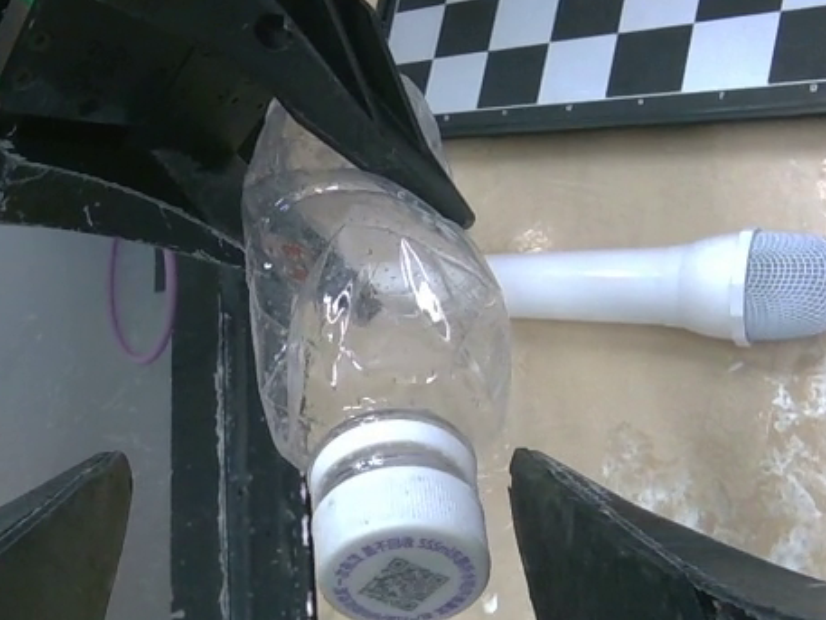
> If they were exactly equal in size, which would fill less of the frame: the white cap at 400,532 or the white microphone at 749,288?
the white microphone
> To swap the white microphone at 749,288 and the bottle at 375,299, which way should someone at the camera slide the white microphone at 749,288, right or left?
left
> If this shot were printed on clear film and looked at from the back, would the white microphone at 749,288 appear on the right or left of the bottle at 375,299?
left
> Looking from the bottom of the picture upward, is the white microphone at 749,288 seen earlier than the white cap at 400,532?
no
